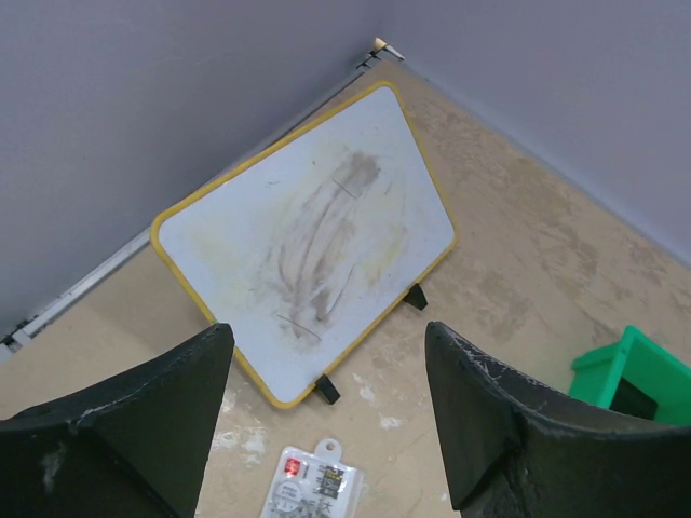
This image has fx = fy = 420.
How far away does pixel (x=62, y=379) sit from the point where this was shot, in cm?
39.3 cm.
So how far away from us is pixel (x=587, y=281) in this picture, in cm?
Depth: 56.5 cm.
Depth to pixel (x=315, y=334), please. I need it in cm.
The camera is 40.9 cm from pixel (x=315, y=334).
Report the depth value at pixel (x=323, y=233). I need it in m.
0.410 m or so.
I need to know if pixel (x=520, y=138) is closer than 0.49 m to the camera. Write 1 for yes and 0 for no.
0
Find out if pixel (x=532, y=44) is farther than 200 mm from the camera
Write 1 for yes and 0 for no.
1
